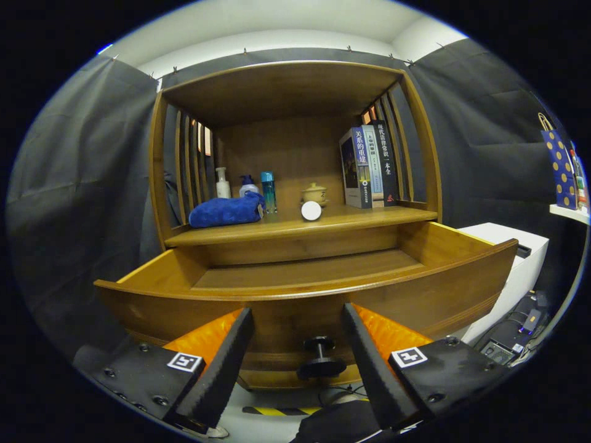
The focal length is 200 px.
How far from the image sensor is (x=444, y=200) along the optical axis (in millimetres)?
1030

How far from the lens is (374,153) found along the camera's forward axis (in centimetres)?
47.4

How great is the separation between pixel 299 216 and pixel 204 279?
0.279 meters

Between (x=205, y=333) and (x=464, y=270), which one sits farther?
(x=464, y=270)

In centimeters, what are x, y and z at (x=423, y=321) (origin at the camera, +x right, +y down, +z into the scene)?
(13.1, 11.5, 15.0)

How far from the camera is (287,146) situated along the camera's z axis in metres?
0.649

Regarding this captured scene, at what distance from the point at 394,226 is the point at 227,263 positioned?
43.6 cm

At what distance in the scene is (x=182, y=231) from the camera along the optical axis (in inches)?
15.86

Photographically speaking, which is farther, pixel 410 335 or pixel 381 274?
pixel 381 274

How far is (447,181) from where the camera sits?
3.311 ft

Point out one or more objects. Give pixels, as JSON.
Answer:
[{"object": "small shelf", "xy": [570, 213]}, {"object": "dotted blue gift bag", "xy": [559, 166]}, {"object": "white box", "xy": [519, 263]}]

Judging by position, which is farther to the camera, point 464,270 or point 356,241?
point 356,241

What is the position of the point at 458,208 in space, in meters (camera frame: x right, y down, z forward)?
(1.061, -0.110, 0.998)

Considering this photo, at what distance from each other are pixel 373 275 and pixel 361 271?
32 millimetres

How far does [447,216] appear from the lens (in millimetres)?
1050

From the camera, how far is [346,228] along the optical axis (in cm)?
33.3

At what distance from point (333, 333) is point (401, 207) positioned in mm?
414

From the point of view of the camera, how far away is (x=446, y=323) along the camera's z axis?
6.04 inches
